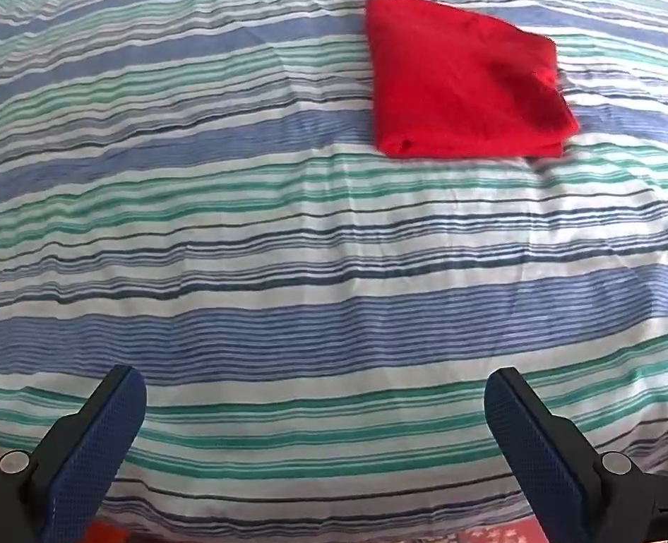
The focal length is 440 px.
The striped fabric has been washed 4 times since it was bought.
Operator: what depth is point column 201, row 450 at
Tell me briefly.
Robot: Estimated at 26 cm.
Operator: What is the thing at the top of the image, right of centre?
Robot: It's a piece of red cloth, folded up.
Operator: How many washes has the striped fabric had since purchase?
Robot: It has been washed 4 times.
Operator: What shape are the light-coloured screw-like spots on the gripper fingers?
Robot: Round
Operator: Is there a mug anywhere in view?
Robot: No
